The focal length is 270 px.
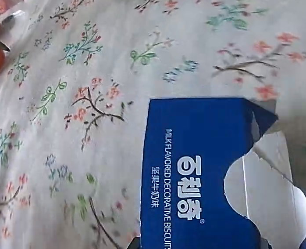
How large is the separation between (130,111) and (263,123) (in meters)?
0.088

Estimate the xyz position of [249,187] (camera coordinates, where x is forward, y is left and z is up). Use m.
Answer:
(0.101, -0.038, -0.025)

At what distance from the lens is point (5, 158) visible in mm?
213

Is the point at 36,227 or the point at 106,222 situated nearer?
the point at 106,222

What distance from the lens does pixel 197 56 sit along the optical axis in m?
0.177

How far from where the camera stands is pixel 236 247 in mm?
90

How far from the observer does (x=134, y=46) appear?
0.205 metres

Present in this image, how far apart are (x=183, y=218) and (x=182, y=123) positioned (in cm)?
4.3

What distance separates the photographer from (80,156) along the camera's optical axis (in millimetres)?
180

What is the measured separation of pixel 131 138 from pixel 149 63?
0.189ft

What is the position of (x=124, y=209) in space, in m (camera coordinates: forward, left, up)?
(0.151, 0.018, -0.048)

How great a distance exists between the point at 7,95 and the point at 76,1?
0.397 feet

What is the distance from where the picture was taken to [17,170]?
202mm

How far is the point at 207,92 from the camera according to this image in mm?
162

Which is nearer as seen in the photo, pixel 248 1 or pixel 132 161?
pixel 132 161

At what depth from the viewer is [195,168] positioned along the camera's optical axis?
0.110 meters

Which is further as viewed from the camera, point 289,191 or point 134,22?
point 134,22
